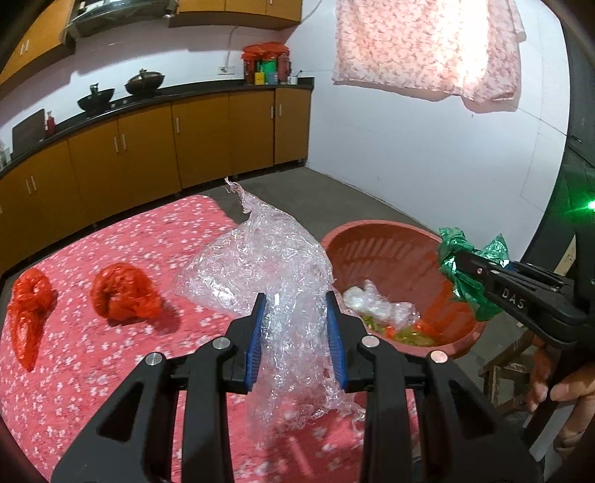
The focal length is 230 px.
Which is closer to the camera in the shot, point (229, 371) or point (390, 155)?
point (229, 371)

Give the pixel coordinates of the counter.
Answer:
(204, 87)

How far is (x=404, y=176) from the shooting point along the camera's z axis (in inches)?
52.30

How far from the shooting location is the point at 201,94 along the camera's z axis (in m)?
1.193

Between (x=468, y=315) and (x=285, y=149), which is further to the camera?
(x=285, y=149)

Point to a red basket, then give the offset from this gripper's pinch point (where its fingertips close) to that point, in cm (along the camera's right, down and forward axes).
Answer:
[372, 238], offset (13.8, -4.1, 27.3)

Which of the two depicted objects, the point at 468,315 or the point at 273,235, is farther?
the point at 468,315

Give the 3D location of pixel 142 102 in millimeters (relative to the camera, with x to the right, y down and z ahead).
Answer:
(-952, -855, 971)

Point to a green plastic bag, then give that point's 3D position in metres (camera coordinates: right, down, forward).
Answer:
(467, 284), at (0.150, 0.038, 0.159)

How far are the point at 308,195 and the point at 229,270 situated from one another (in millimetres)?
1504

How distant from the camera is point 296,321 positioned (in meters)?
0.109

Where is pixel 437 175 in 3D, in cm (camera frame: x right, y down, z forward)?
(82.7, -39.2, 112.8)

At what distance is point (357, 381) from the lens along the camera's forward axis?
0.201 feet

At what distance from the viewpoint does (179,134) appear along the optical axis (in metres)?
1.258

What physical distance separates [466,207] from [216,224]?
1.302 meters

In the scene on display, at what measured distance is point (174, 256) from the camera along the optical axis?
29.6cm

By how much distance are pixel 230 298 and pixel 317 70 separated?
2022 millimetres

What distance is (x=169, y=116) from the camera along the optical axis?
1.143 metres

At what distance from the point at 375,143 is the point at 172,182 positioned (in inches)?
56.55

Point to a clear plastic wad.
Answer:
(376,303)

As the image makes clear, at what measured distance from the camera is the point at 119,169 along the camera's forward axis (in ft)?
3.588
